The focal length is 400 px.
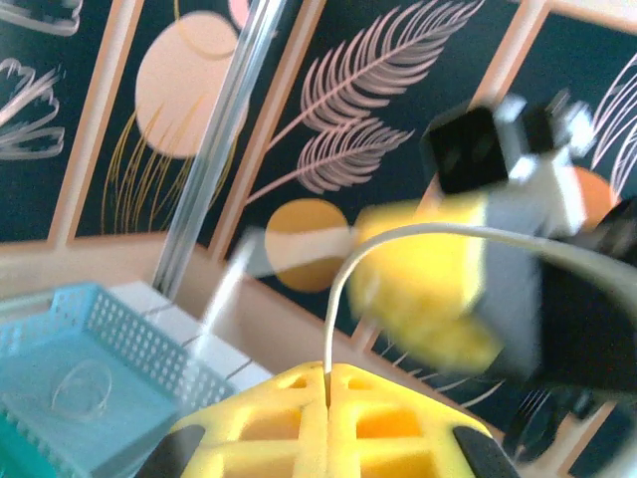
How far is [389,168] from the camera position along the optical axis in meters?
0.68

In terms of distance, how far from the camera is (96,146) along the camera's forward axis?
580 millimetres

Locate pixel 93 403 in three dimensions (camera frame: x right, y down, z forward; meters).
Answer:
(-0.280, 0.204, 0.488)

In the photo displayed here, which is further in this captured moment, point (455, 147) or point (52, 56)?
point (52, 56)

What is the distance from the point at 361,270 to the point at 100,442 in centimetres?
47.0

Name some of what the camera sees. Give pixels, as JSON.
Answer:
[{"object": "white cable", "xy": [330, 318]}]

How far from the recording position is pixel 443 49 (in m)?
0.63

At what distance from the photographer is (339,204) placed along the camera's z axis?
717 mm

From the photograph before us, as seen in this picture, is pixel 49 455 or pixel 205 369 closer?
pixel 49 455

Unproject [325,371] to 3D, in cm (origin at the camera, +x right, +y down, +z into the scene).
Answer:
(0.2, 2.8, 8.6)

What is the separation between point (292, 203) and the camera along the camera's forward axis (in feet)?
2.47

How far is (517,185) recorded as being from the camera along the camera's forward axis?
0.18 m

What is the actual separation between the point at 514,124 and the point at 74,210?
62.7 cm

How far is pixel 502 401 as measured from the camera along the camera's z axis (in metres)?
0.64

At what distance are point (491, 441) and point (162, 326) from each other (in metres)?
0.72

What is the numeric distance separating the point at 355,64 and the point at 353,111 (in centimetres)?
7.9

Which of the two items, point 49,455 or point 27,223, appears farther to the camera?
point 27,223

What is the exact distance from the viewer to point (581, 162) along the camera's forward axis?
0.57 metres
